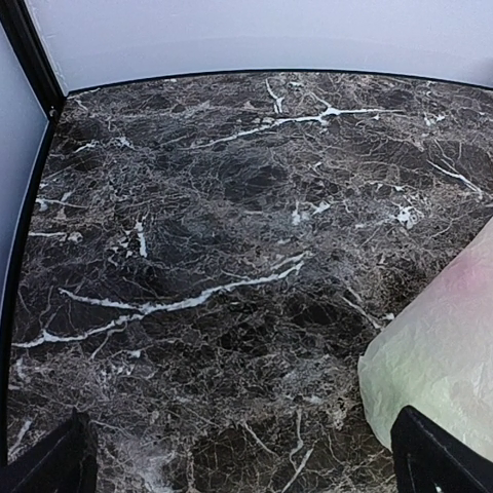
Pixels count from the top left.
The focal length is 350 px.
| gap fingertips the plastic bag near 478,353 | 0.161 m |
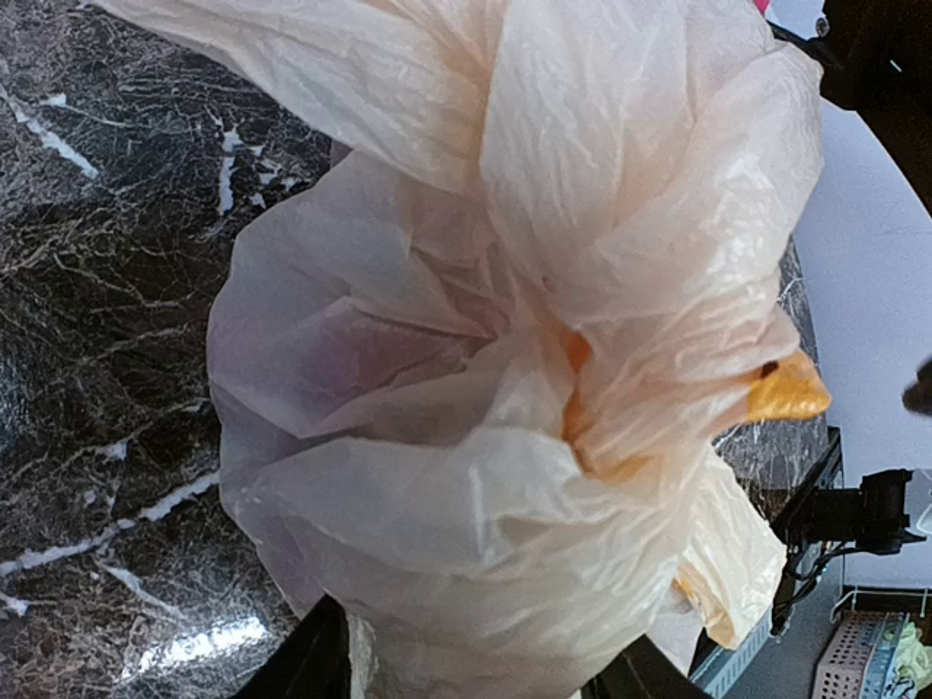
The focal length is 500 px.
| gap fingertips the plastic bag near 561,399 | 0.065 m |
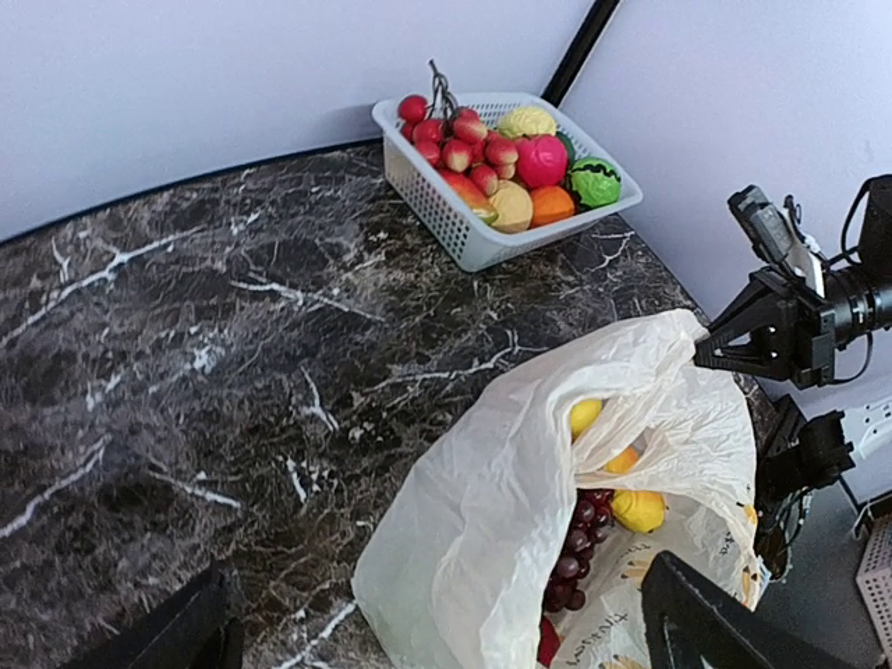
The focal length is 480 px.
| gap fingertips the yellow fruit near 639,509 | 0.365 m |
